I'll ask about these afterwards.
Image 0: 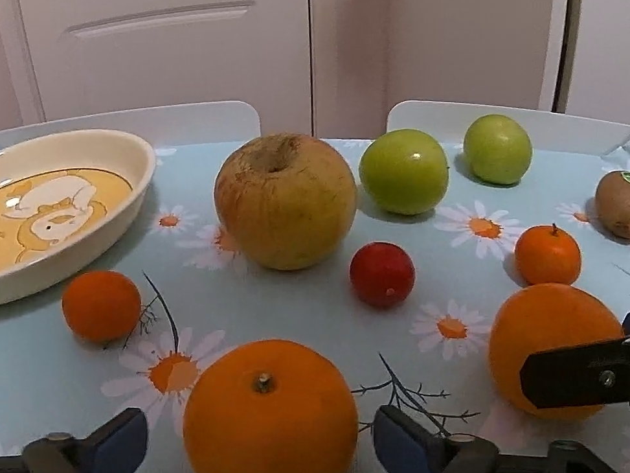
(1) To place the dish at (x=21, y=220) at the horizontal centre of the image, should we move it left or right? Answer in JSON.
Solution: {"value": "right"}
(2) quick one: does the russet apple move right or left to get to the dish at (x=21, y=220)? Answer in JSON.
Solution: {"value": "left"}
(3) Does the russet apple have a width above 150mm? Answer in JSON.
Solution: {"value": false}
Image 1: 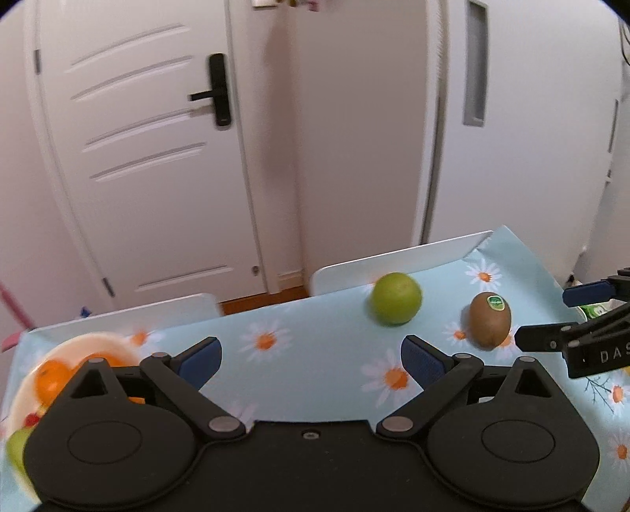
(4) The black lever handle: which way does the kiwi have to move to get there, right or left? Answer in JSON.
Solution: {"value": "left"}
